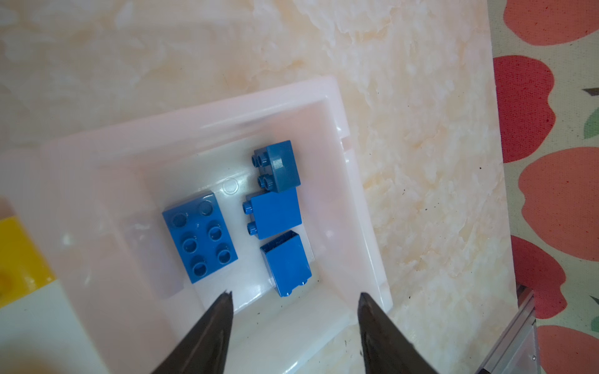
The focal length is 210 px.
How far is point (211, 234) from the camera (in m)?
0.140
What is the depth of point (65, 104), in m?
0.123
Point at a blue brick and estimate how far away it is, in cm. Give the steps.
Location: (194, 221)
Opposite edges: (186, 200), (216, 270)
Apparent size = sqrt((216 - 186)^2 + (270 - 200)^2) = 76 px
Actual size ≈ 4.8 cm
Depth = focal length * actual size / apparent size = 210 * 4.8 / 76 = 13.3 cm
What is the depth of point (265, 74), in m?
0.175
